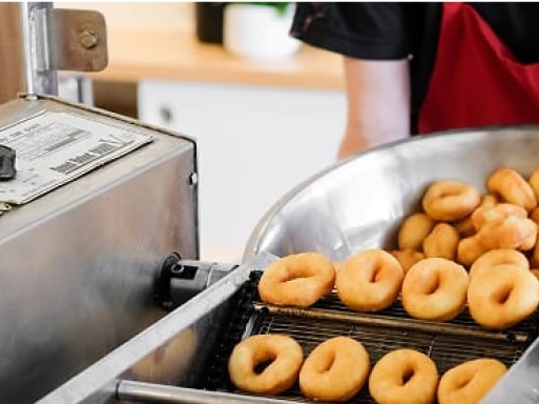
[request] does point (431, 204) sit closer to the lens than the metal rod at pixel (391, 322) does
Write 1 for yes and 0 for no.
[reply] 0
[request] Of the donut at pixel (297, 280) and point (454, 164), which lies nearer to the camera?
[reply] donut at pixel (297, 280)
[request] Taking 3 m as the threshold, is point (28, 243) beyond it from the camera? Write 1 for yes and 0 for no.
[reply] 0
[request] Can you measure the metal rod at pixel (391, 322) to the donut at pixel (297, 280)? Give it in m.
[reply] 0.10
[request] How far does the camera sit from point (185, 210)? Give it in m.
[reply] 1.89
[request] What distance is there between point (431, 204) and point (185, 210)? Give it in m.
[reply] 0.68
